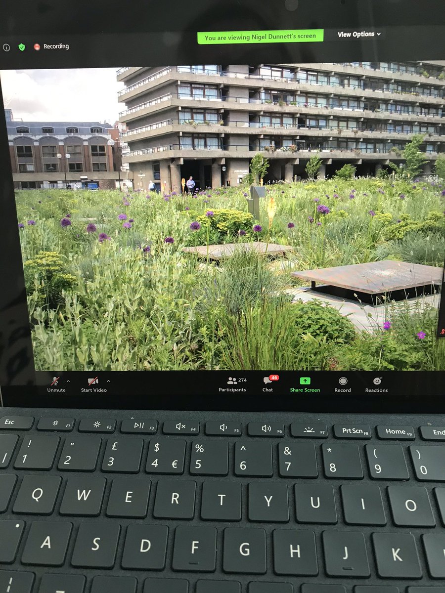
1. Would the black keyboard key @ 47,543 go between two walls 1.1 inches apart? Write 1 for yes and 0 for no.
1
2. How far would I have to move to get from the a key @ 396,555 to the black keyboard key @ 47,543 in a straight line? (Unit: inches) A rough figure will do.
Estimated: 5 inches.
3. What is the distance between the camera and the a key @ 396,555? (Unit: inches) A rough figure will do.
It's roughly 6 inches from the lens.
